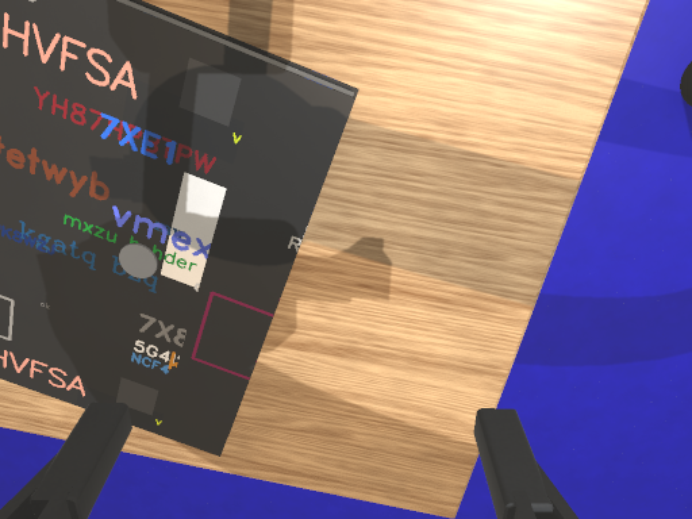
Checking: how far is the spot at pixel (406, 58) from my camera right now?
The spot at pixel (406, 58) has a depth from the camera of 24.4 centimeters.
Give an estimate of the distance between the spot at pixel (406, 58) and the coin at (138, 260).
In the real scene, the spot at pixel (406, 58) and the coin at (138, 260) are separated by 16.3 centimeters, point to point.
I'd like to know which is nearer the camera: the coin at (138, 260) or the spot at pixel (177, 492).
In this photo, of the coin at (138, 260) and the spot at pixel (177, 492), the one closer to the camera is the coin at (138, 260).
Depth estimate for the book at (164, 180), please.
The depth of the book at (164, 180) is 26.8 centimeters.
